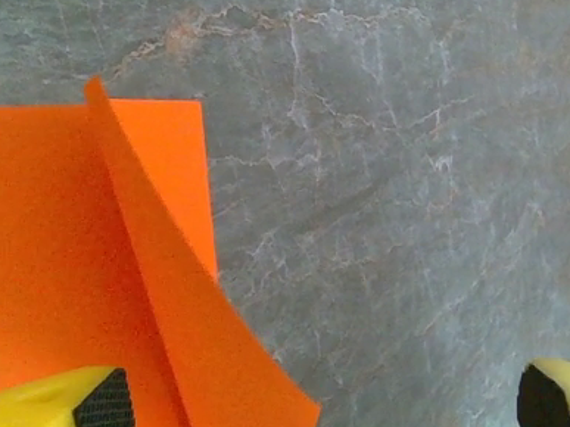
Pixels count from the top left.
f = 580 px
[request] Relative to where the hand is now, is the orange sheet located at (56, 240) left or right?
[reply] left
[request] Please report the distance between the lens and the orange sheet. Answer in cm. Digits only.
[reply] 16.3
